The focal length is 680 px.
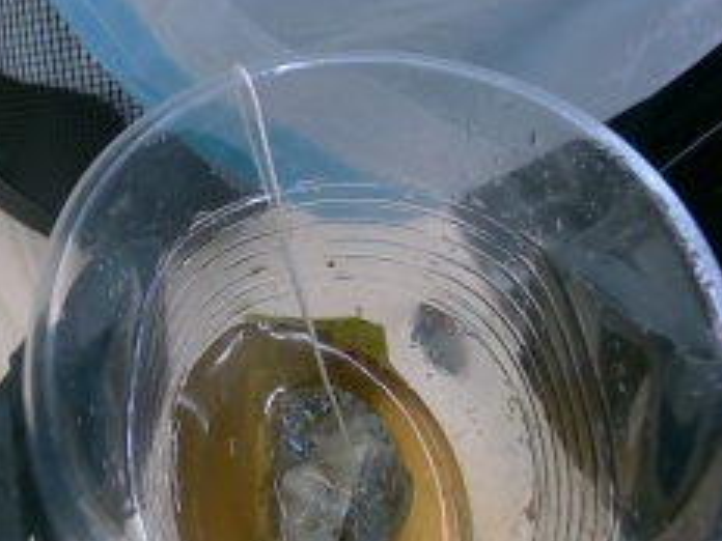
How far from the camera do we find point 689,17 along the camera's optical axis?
6.37 inches

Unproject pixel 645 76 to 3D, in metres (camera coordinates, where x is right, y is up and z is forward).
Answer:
(0.071, 0.049, 0.177)

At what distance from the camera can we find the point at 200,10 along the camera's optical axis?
0.522 ft

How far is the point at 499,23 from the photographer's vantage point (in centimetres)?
15.5

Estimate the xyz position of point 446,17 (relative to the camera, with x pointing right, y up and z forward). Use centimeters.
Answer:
(1.9, 5.7, 15.3)

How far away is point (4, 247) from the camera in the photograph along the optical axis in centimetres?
25.2

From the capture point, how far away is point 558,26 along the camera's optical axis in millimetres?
158

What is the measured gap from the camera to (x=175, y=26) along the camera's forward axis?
165mm

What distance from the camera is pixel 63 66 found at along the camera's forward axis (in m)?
0.25

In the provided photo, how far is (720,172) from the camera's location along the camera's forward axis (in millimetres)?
1994

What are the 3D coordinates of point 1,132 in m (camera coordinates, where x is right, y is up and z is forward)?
(-0.143, 0.055, 0.252)

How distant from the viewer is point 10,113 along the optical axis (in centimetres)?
25.9

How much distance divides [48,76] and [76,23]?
0.09 meters

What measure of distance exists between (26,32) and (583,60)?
196 mm
